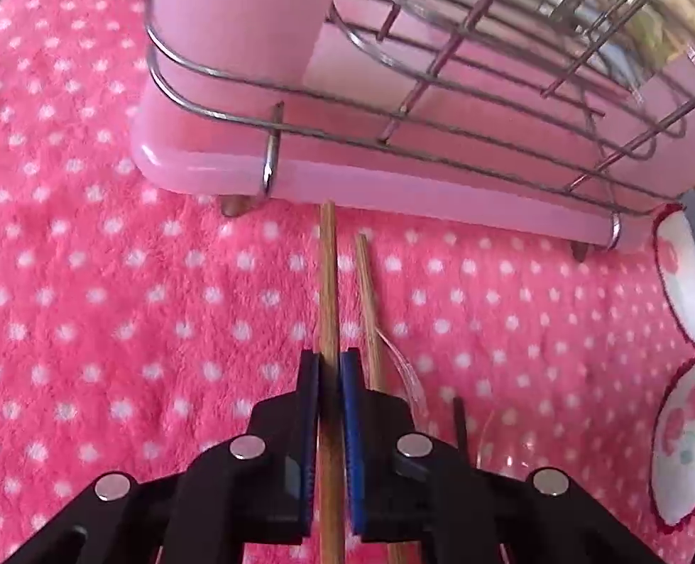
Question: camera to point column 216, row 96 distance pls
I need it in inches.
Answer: About 5.0 in.

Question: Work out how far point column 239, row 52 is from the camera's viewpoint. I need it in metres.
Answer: Somewhere near 0.112 m.

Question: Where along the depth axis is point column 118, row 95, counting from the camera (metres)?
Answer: The camera is 0.162 m from point column 118, row 95.

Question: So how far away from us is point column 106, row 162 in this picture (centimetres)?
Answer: Roughly 15.3 cm.

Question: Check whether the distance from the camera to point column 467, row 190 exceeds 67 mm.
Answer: Yep

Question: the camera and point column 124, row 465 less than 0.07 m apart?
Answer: Nope

